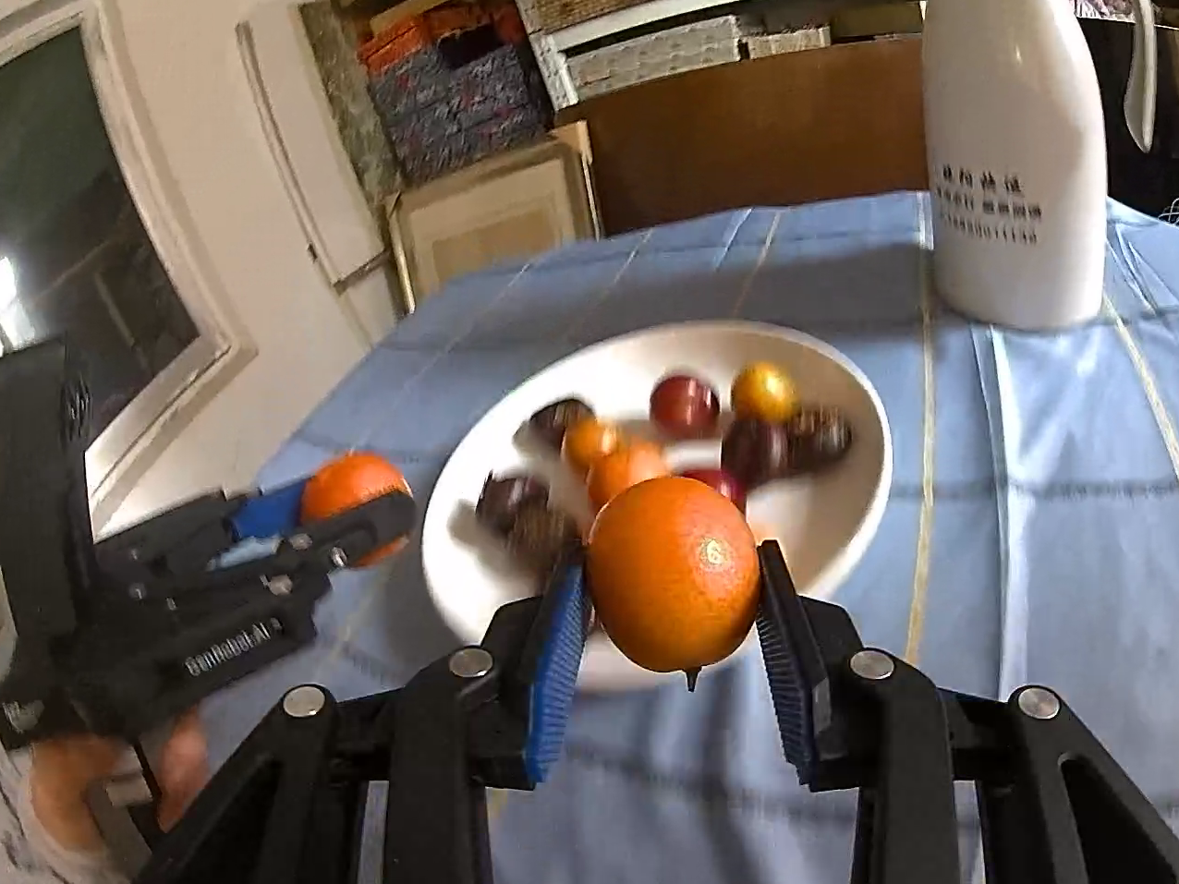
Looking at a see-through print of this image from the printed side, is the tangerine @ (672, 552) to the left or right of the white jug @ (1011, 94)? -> left
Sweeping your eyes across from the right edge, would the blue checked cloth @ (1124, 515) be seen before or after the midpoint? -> before
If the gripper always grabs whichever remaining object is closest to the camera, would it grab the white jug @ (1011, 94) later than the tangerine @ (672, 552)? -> yes
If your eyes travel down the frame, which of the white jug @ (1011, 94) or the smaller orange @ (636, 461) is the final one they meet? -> the smaller orange
